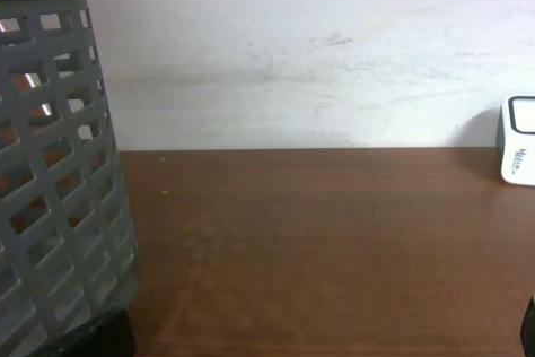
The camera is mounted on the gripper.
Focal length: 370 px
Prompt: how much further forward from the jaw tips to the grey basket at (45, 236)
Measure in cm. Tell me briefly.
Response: 11.9 centimeters more.

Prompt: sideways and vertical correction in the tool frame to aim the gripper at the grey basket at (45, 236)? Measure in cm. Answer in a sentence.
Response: Move the gripper 16.9 centimeters to the left and 4.9 centimeters down.

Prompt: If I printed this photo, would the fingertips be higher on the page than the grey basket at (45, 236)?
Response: No.

